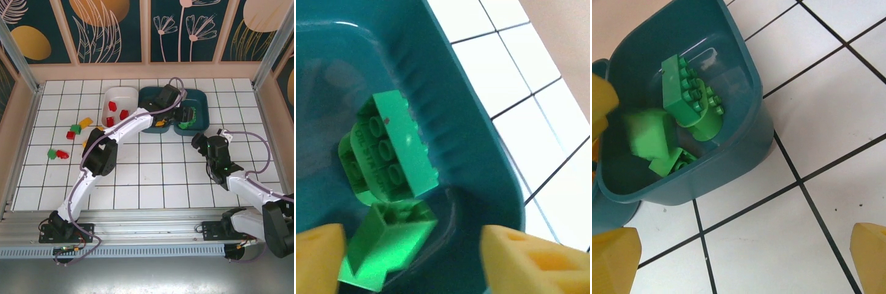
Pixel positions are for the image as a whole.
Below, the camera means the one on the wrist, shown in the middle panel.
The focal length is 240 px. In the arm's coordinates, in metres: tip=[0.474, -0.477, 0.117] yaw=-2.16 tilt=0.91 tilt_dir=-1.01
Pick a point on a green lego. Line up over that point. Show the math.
Green lego: pixel (388, 245)
Where the gripper would land: (385, 236)
Error right in the image ≈ 0.005 m
Error up in the image ≈ -0.004 m
Image right, in the arm's axes = (cos(yaw), sin(yaw)) = (cos(-2.16), sin(-2.16)) = (-0.556, -0.831)
Image up, in the arm's axes = (-sin(yaw), cos(yaw)) = (0.831, -0.556)
Move = error right × image right + error up × image up = 0.005 × (-0.556, -0.831) + (-0.004) × (0.831, -0.556) = (-0.006, -0.002) m
Target = tip + move = (0.474, -0.477) + (-0.006, -0.002) = (0.468, -0.479) m
Distance to move = √((-0.006)² + (-0.002)²) = 0.006 m
Lined up before the move (within 0.02 m)? 0.006 < 0.02, so yes
